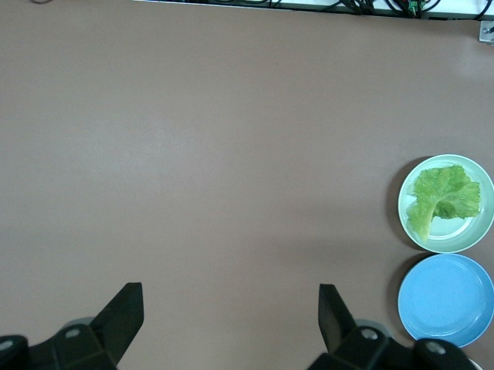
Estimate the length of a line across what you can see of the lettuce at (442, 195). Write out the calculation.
Real size: about 14.6 cm
Edge pixels: (407, 213), (473, 181)
Size in pixels = sqrt((473 - 407)^2 + (213 - 181)^2) = 73 px
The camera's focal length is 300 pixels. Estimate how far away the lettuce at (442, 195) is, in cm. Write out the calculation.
Distance = focal length * real size / size in pixels = 300 * 14.6 / 73 = 60.0 cm
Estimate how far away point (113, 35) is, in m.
0.594
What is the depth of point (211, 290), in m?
0.618
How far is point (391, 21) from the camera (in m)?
0.601
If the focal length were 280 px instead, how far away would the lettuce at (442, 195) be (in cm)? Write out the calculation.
Distance = focal length * real size / size in pixels = 280 * 14.6 / 73 = 56.0 cm
